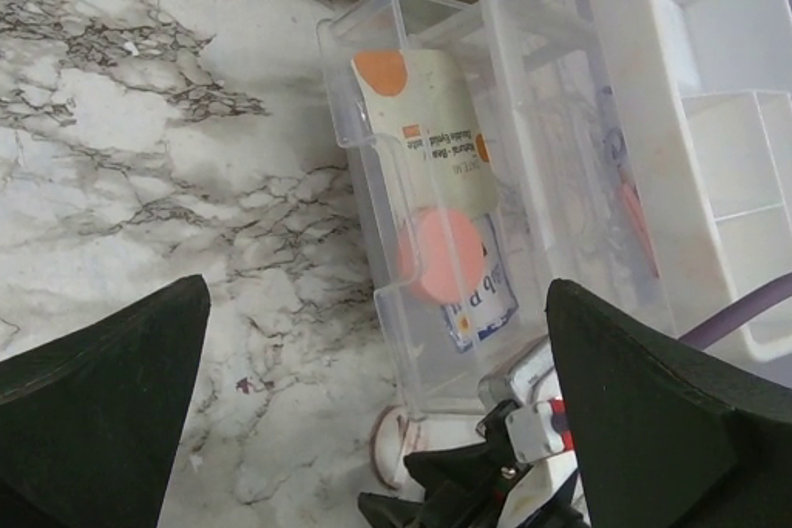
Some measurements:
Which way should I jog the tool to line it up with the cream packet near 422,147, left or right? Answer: right
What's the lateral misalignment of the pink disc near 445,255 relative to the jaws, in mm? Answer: 31 millimeters to the right
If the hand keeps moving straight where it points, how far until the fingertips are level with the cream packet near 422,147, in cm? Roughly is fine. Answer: 17 centimeters
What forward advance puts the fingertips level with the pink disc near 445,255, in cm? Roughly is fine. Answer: 12 centimeters
